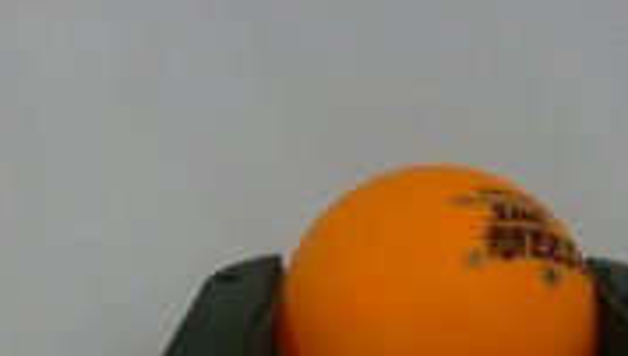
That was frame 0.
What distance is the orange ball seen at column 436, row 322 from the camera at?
The orange ball seen at column 436, row 322 sits about 6.8 centimetres away.
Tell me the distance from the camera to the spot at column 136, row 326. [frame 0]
13.5 centimetres.
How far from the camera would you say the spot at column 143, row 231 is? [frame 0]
The depth is 14.6 centimetres.
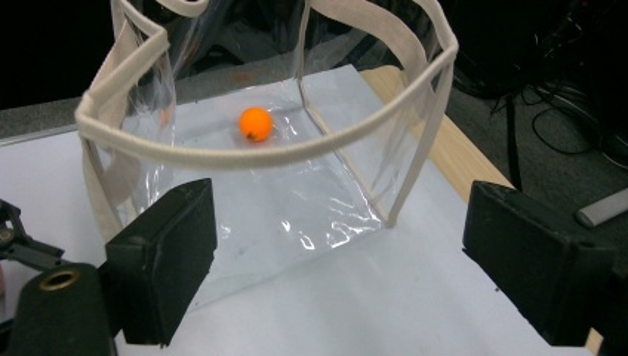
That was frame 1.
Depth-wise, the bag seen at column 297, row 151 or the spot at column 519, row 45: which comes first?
Looks like the bag seen at column 297, row 151.
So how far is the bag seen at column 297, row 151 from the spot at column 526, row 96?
It comes to 175.6 centimetres.
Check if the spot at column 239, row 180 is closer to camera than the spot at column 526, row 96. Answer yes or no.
Yes.
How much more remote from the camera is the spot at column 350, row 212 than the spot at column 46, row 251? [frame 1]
It's 15.8 centimetres farther away.
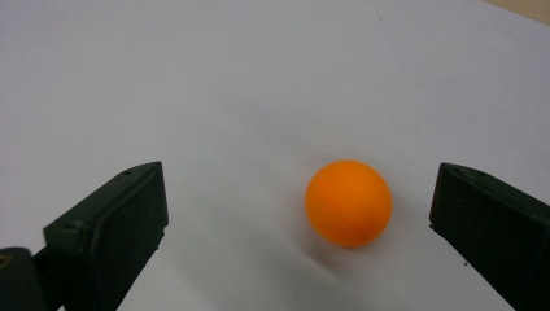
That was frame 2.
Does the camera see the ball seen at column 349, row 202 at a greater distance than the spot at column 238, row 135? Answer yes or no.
No.
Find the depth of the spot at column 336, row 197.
It's 12.7 centimetres away.
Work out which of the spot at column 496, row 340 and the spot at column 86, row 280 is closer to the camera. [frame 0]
The nearer one is the spot at column 496, row 340.
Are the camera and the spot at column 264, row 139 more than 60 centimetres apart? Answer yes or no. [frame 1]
No.
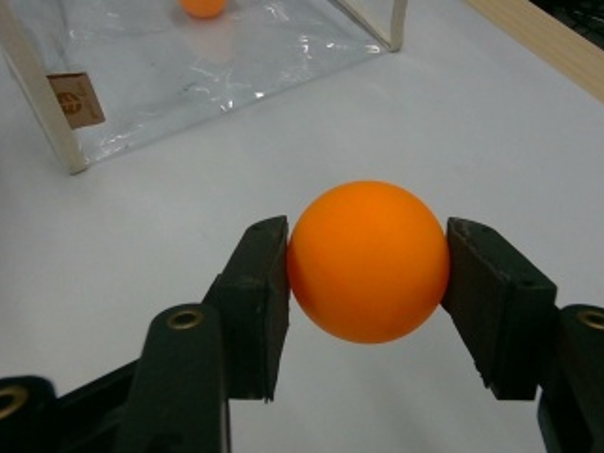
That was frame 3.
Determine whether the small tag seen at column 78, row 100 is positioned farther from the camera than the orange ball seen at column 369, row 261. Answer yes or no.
Yes.
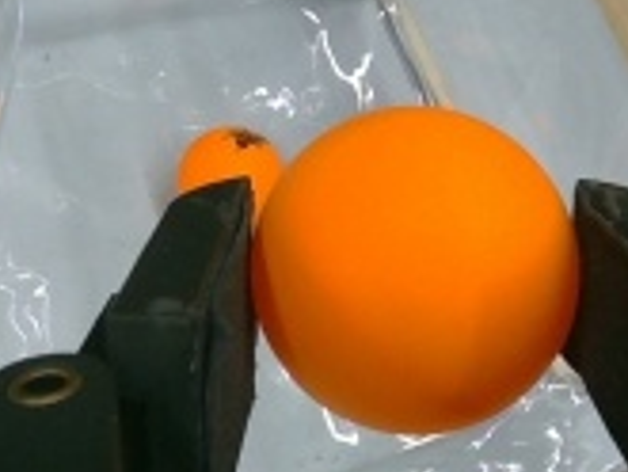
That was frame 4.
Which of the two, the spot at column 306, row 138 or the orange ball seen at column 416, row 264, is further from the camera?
Farther: the spot at column 306, row 138
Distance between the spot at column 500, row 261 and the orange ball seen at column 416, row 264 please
It comes to 0.9 centimetres.
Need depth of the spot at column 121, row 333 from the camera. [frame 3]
The spot at column 121, row 333 sits about 20.1 centimetres away.
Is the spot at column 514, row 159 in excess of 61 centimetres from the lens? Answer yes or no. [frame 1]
Yes.
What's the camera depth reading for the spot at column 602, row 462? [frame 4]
Looks like 32.2 centimetres.
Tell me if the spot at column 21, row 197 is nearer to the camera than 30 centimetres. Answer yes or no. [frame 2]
Yes.
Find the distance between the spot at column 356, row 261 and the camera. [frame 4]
Close to 8.5 centimetres.
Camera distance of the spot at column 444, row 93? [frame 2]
Roughly 19.4 centimetres from the viewpoint.
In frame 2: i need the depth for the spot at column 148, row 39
The depth is 21.2 centimetres.
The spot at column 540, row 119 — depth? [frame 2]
It's roughly 18.5 centimetres from the lens.
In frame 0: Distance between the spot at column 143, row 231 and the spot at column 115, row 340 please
Straight line: 2.2 centimetres.
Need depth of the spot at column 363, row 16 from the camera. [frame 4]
Looks like 37.7 centimetres.
